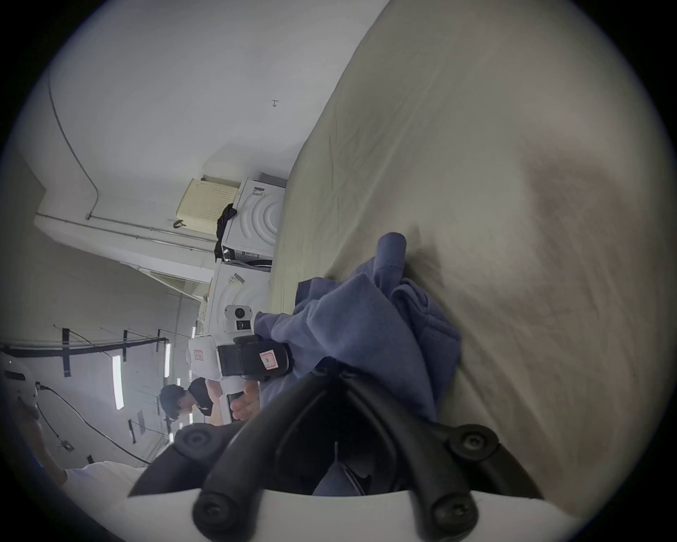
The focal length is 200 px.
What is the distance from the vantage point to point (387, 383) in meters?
0.074

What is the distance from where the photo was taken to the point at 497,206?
2.54 inches

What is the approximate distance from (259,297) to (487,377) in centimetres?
117.7

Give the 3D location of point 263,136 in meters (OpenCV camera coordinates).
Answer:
(-0.486, -0.866, 1.045)

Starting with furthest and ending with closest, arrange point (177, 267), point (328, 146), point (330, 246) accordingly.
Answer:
point (177, 267) > point (328, 146) > point (330, 246)

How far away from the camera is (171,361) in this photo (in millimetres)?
2270

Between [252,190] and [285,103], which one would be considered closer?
[285,103]

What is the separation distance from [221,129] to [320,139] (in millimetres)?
998

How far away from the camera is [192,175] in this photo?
1323 millimetres

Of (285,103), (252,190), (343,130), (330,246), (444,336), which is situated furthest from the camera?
(252,190)

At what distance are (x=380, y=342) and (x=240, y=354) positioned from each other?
167 mm

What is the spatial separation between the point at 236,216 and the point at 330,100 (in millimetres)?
901

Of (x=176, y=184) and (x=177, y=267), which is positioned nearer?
(x=176, y=184)

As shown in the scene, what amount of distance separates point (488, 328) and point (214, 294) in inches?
47.75

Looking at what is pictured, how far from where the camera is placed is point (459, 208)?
0.274ft

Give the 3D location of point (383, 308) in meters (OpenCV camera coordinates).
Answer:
(0.019, 0.016, 0.083)

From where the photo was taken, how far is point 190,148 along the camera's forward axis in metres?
1.039

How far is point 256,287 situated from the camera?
1.113 m

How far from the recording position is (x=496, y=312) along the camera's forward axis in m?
0.061

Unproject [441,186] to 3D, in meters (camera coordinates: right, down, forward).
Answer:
(0.057, -0.047, 0.095)

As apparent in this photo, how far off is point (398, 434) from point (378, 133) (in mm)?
230

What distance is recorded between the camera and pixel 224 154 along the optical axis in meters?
1.150

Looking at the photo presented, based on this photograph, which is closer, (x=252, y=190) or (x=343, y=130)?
(x=343, y=130)
